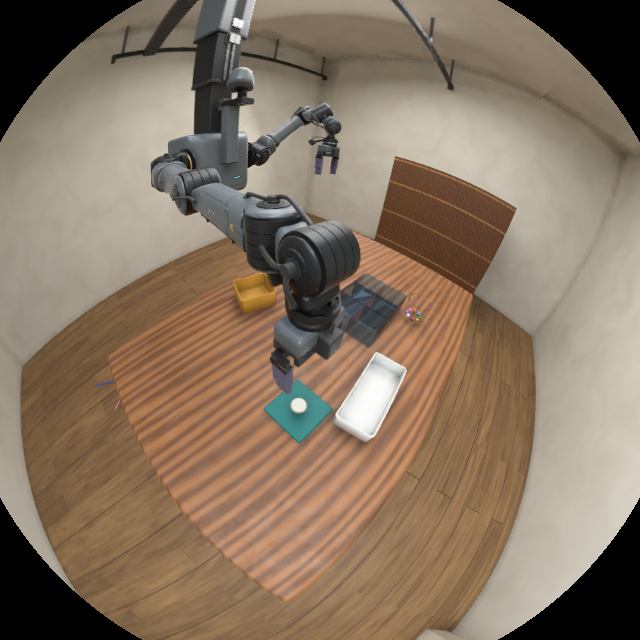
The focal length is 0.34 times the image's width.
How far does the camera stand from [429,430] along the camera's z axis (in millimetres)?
1184

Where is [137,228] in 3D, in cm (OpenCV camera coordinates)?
(-190.0, -95.3, 160.2)

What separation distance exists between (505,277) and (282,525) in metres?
3.083

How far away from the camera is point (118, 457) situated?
2.454ft

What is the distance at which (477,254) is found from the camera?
1661 millimetres

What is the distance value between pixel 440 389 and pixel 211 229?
9.370 ft

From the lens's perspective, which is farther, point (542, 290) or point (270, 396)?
point (542, 290)

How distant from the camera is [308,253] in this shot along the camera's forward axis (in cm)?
18.6

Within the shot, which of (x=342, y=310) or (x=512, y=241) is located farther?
(x=512, y=241)

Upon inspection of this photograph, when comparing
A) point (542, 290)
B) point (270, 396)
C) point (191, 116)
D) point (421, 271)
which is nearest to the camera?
point (270, 396)

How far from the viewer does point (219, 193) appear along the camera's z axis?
27.7 cm

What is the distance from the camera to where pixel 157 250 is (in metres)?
1.942

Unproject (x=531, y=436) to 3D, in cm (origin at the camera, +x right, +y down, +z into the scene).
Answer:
(183.0, 100.8, 107.9)

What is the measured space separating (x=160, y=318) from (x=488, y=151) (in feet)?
12.181

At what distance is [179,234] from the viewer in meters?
2.074

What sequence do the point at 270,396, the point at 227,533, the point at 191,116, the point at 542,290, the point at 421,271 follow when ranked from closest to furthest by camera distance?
1. the point at 227,533
2. the point at 270,396
3. the point at 421,271
4. the point at 191,116
5. the point at 542,290

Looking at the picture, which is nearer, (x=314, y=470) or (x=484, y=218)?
(x=314, y=470)

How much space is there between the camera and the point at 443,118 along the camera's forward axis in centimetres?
147.9

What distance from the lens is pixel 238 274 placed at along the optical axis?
208.3 cm

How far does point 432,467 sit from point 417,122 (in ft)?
11.039

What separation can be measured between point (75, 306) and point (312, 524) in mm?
2826

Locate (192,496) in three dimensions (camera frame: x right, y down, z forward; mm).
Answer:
(-269, 373, 304)

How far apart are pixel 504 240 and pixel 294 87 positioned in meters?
3.330
